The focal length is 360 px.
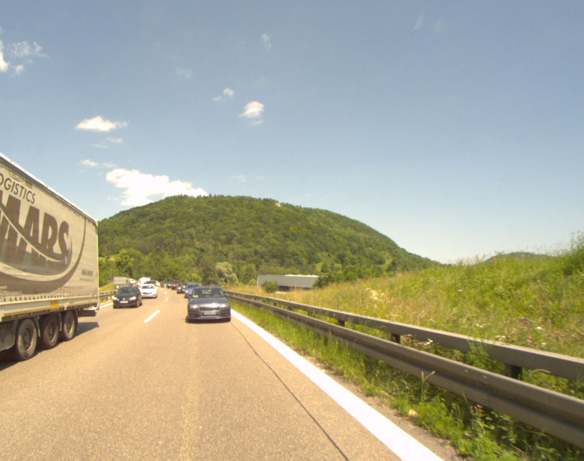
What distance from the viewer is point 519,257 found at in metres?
13.3

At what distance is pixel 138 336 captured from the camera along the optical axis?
1011 centimetres

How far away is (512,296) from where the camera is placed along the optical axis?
11.0 metres

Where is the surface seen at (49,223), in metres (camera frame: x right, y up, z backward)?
(-5.87, 0.25, -7.66)

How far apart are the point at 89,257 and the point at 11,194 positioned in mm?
5189

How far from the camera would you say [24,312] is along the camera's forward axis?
6.02m

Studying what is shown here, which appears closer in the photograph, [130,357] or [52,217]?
[130,357]

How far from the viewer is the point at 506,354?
388 centimetres

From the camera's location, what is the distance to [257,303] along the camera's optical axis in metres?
14.7

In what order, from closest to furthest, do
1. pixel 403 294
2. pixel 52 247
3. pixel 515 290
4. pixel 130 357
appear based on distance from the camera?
pixel 130 357 → pixel 52 247 → pixel 515 290 → pixel 403 294

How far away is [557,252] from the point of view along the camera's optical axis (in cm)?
1206

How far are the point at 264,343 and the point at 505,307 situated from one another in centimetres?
636

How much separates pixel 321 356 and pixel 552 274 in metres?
7.14

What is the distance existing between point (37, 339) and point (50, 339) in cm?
88

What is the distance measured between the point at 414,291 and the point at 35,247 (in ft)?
41.7

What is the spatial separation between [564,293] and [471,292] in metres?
2.45

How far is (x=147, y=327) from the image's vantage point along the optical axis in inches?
481

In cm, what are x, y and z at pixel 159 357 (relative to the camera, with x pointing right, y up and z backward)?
(-295, -280, -720)

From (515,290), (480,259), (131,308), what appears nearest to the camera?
(515,290)

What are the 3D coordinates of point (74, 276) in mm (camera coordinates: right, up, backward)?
(-6268, -1241, -9079)

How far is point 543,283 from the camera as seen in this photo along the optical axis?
1083cm

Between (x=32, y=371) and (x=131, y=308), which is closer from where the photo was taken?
(x=32, y=371)

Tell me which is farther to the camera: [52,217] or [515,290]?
[515,290]
